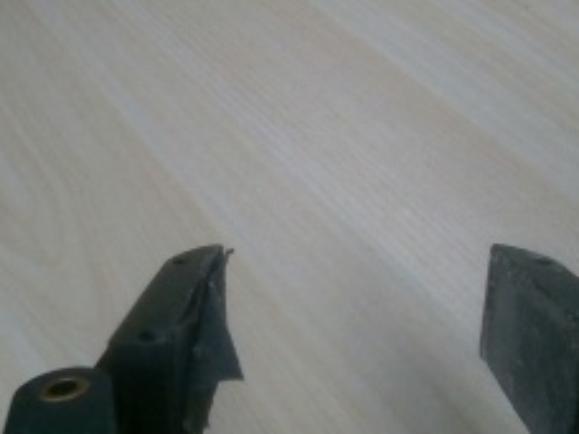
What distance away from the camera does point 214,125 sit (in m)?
0.193

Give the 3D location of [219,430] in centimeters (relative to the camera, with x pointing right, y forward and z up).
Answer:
(-1.8, 14.4, -5.7)

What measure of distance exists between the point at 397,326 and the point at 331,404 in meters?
0.027

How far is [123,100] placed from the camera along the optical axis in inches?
8.19

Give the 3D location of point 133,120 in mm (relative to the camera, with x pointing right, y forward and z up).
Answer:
(-56, 203, 34)

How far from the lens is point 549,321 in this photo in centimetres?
7.8

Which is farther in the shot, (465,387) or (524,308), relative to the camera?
(465,387)

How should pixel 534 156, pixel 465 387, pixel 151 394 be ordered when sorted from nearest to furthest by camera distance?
1. pixel 151 394
2. pixel 465 387
3. pixel 534 156

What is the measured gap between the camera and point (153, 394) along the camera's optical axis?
69 mm

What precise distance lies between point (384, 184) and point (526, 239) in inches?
1.71

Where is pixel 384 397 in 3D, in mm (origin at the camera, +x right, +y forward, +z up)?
(24, 138, -46)

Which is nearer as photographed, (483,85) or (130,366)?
(130,366)

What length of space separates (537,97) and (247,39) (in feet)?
0.339

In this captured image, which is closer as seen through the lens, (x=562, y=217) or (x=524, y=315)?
(x=524, y=315)

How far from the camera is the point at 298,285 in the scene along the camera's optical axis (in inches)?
6.22

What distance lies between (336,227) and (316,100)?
49mm

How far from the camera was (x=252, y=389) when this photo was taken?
0.147 metres

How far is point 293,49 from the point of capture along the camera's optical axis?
201mm

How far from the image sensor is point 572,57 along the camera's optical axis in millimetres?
172

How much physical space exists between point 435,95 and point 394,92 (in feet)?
0.043

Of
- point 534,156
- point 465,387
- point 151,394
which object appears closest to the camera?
point 151,394

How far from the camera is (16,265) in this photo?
0.184m
